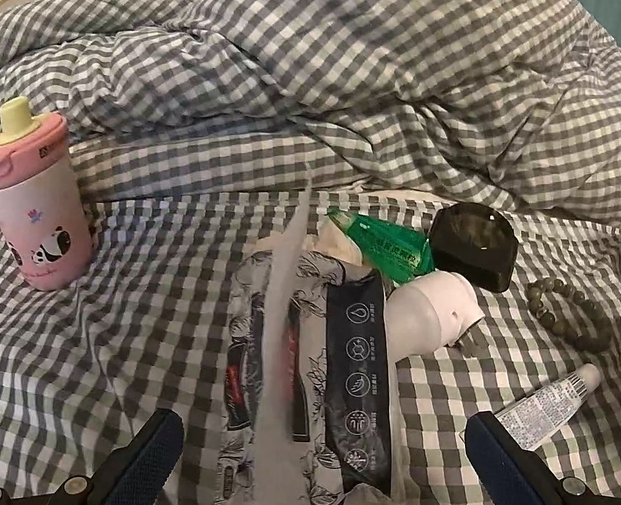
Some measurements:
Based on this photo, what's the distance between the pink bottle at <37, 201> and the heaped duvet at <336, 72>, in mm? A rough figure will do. roughly 258 mm
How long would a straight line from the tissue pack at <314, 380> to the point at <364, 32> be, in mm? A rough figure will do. roughly 283 mm
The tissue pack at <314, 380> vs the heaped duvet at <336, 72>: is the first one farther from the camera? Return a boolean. false
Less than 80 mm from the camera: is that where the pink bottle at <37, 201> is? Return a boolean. false
